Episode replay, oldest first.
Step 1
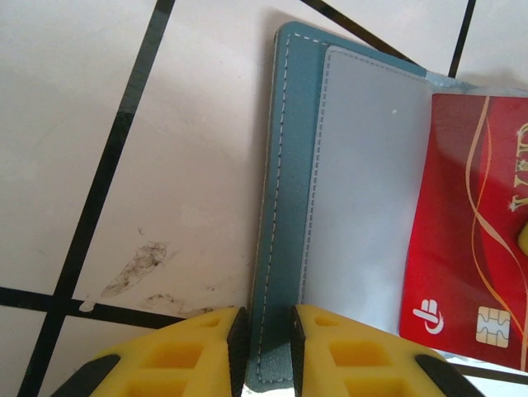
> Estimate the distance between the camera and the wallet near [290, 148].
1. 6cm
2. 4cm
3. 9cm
3.
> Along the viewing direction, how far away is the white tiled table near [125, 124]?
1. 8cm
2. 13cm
1.
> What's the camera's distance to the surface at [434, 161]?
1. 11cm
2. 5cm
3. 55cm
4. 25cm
1.
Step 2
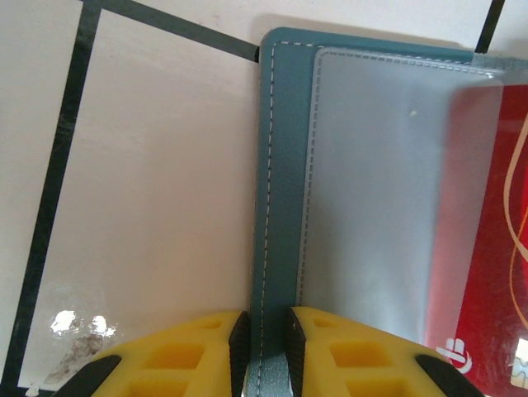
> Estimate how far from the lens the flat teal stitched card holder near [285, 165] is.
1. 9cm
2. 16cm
1.
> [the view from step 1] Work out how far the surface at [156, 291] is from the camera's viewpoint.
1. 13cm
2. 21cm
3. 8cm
3.
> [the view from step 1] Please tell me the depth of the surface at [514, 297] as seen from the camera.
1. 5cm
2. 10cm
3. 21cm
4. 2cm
2.
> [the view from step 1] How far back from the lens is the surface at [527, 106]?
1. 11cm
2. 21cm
1.
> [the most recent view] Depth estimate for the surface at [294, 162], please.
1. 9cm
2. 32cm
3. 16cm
1.
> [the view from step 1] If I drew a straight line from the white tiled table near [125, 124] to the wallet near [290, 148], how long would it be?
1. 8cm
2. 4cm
2.
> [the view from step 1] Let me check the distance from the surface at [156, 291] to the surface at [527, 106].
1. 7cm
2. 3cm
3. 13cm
3.
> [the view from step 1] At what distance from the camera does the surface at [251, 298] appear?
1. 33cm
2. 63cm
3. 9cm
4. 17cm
3.
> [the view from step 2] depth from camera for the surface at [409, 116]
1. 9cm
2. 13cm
1.
